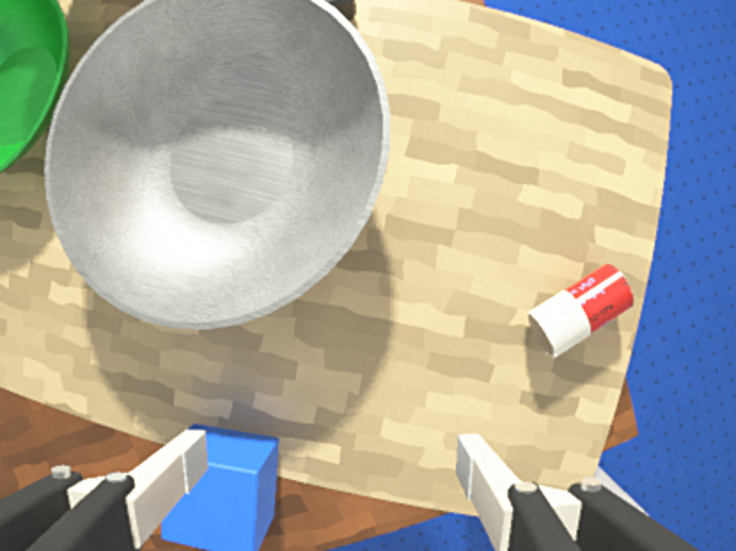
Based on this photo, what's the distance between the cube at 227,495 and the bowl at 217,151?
Approx. 6.7 inches
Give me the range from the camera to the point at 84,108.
Approx. 8.4 inches
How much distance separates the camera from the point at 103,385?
Approx. 10.0 inches
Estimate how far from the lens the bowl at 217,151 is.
Approx. 9.7 inches
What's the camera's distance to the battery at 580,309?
Approx. 8.6 inches
